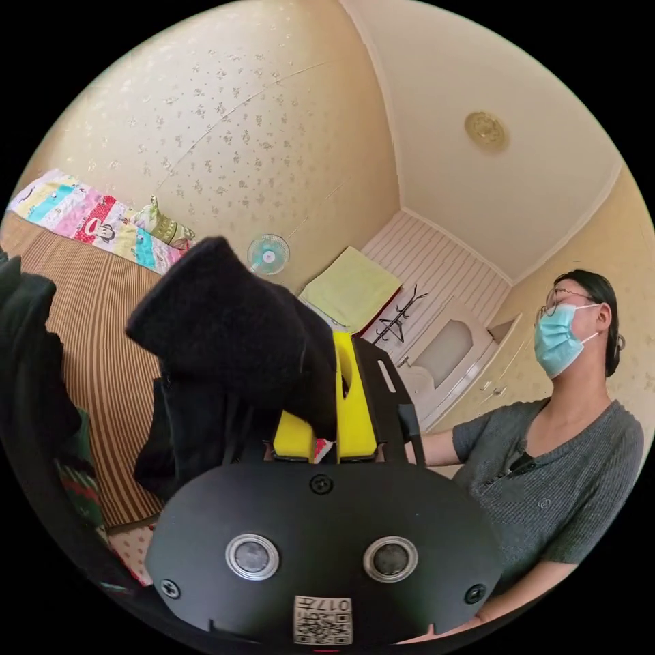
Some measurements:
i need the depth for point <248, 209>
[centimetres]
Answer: 156.9 cm
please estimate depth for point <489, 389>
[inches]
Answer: 53.8 in
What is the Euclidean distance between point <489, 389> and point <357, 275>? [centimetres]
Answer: 238.3 cm
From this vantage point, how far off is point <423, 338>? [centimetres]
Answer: 284.4 cm
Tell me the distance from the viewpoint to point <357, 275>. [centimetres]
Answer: 296.9 cm
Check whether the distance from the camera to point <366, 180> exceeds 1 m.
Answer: Yes
